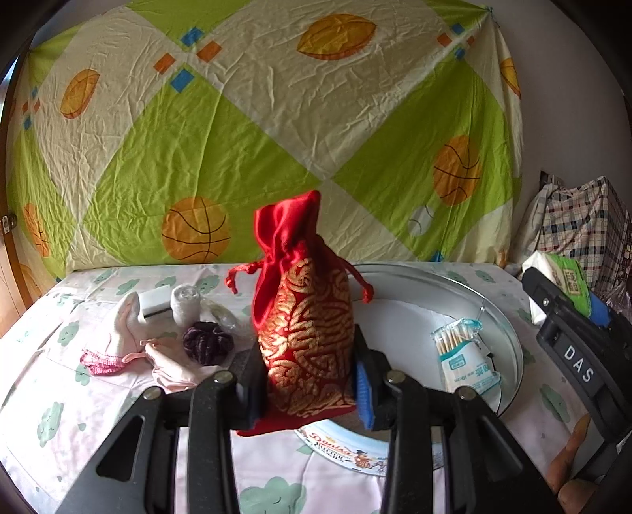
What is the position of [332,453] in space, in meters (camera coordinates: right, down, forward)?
(0.018, 0.137, 0.143)

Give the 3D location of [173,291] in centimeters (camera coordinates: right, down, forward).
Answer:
(-15.6, 2.4, 24.7)

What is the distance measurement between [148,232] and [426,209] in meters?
0.58

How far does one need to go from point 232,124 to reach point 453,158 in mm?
442

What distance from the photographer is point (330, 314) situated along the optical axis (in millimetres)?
94

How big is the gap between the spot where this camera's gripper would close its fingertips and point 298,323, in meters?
0.04

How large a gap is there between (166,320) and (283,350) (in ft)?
0.99

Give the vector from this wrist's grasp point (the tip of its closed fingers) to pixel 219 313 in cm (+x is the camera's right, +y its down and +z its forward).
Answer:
(-10.3, 1.5, 13.5)

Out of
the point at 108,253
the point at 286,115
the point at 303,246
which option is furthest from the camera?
the point at 108,253

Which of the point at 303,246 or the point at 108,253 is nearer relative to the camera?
the point at 303,246

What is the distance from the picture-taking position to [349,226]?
0.48m

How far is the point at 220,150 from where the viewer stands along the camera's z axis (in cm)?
35.8

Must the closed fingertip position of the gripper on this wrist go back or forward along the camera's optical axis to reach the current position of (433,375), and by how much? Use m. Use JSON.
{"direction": "forward", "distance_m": 0.089}

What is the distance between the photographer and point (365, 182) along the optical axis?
1.421ft

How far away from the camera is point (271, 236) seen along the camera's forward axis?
11.8 cm

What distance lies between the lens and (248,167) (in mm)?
379

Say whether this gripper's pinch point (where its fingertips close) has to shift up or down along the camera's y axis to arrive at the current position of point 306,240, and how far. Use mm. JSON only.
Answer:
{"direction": "up", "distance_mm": 48}

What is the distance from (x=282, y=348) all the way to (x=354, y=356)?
0.097 ft

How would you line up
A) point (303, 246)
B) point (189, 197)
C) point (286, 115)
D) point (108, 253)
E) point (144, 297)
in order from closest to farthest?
point (303, 246) < point (144, 297) < point (286, 115) < point (189, 197) < point (108, 253)

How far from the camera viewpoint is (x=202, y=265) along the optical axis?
0.47 m

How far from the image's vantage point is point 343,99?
34.1cm

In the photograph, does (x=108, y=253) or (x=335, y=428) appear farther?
(x=108, y=253)

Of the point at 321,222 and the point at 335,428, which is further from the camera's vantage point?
the point at 321,222

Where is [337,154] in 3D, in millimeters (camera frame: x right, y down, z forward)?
(50, -203, 388)

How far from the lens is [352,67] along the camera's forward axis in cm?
31.0

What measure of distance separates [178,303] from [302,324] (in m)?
0.21

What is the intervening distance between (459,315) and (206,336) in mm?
335
